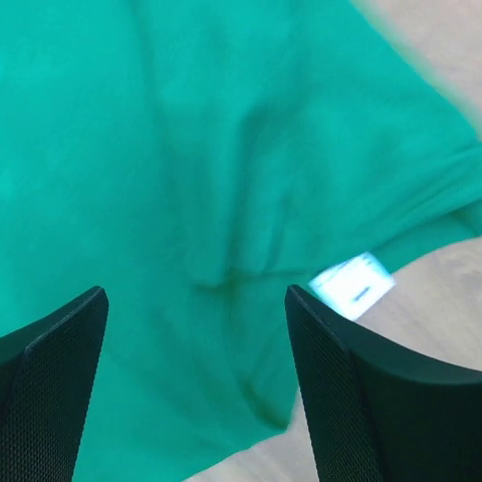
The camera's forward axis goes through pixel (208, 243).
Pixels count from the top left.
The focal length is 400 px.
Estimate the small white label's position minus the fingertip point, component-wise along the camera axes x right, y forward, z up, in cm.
(8.5, 7.3, -0.3)
